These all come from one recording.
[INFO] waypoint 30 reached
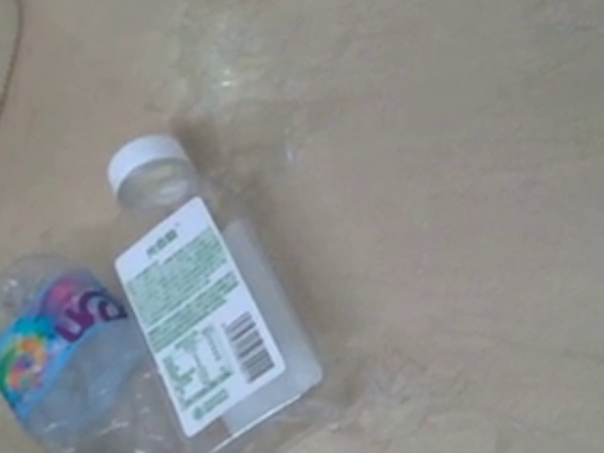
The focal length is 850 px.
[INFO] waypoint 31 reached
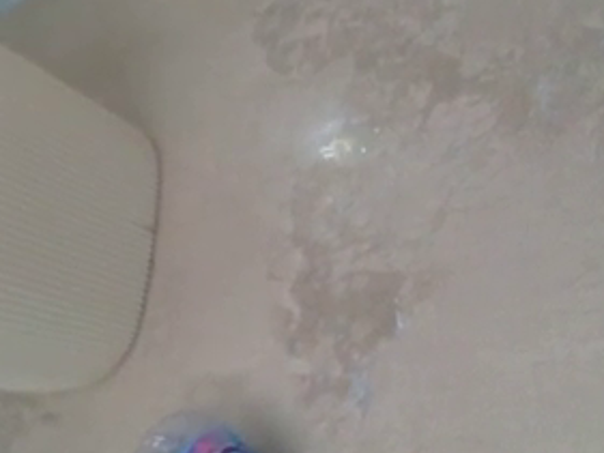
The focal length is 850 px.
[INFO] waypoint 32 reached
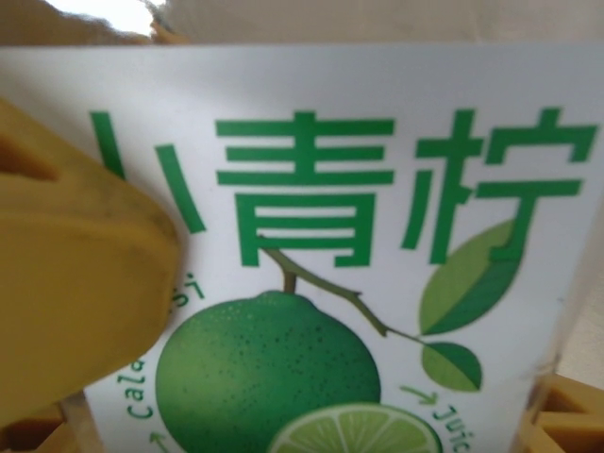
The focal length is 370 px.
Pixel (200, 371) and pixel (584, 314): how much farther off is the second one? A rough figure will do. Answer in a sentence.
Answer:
That's about 22cm.
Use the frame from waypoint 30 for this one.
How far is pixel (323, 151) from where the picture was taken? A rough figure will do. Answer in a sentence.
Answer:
Pixel (323, 151) sits about 40cm away.
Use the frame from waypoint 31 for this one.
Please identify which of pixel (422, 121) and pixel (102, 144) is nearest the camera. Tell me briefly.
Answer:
Going with pixel (422, 121).
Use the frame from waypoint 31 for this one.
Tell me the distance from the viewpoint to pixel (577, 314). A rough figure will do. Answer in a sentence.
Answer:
It's about 40cm away.
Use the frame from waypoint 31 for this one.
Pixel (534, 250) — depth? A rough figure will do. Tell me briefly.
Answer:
About 42cm.
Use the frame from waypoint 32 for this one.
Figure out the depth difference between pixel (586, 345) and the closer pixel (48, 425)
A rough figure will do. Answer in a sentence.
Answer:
It's 20cm deeper.
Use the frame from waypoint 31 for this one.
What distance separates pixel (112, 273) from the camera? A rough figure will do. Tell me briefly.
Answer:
Close to 55cm.
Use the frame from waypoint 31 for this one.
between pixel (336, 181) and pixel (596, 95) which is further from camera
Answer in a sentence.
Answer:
Pixel (336, 181) lies farther out.
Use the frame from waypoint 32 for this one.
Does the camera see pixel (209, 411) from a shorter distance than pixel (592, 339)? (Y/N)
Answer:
Y
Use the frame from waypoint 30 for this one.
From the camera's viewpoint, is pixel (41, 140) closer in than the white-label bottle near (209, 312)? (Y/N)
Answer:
N
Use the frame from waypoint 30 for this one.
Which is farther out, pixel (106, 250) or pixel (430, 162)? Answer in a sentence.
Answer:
Pixel (106, 250) is farther.
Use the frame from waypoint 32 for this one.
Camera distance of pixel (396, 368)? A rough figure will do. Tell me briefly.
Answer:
Somewhere near 5cm.
